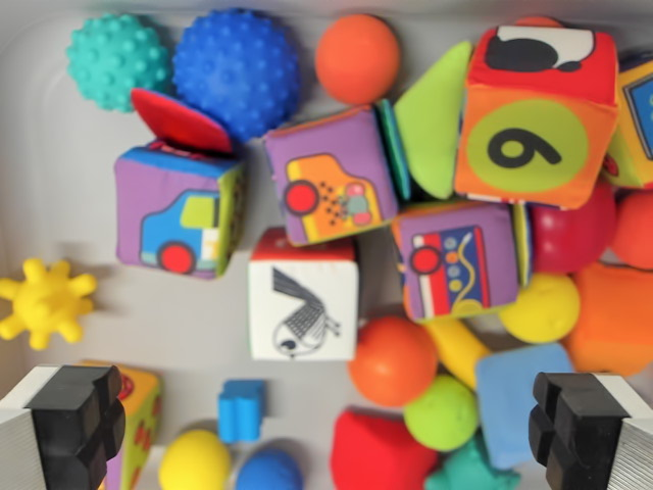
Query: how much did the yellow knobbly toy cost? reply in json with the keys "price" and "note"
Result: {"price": null, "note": "can't tell the price from a photo"}
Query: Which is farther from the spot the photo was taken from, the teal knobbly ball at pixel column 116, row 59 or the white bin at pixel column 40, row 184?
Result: the white bin
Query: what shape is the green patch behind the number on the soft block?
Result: a circle
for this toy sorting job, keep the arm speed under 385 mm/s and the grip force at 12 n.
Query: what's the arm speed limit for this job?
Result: 385 mm/s
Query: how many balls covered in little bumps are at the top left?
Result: two
